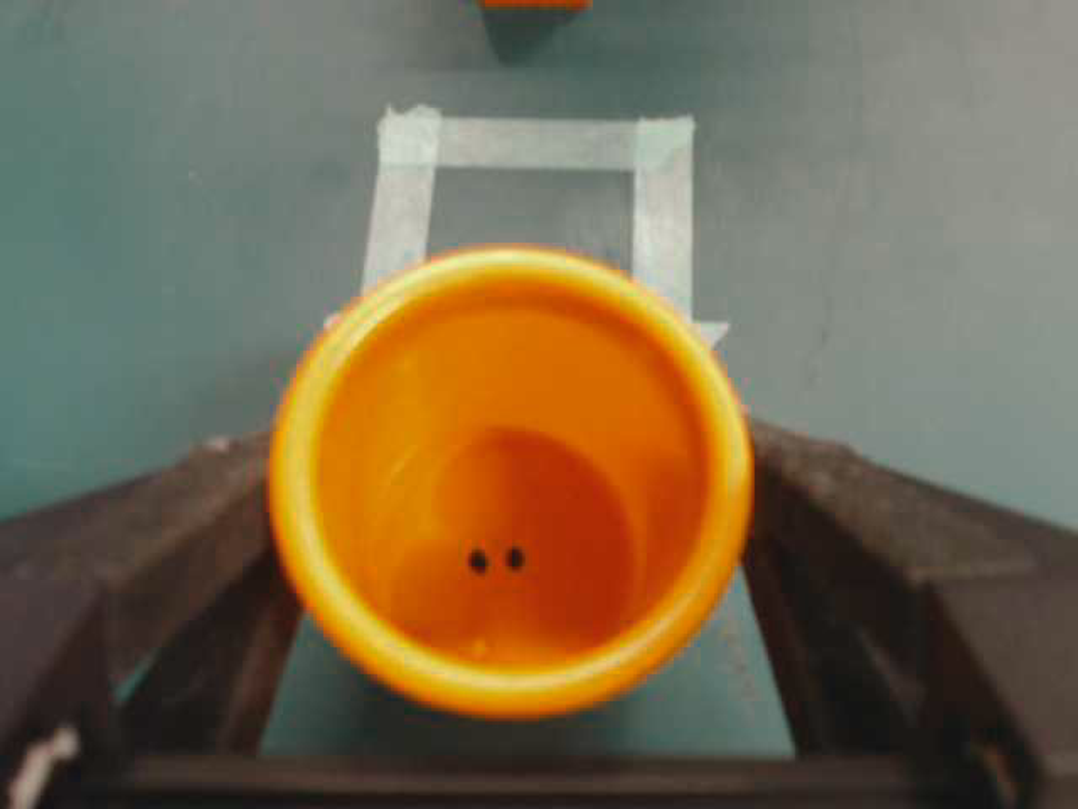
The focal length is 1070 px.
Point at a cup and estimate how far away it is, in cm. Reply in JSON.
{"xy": [511, 482], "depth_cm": 15.6}
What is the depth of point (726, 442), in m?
0.126
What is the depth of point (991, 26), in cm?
21.7
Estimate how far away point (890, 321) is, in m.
0.186
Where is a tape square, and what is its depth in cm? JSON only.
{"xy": [524, 142], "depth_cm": 20.7}
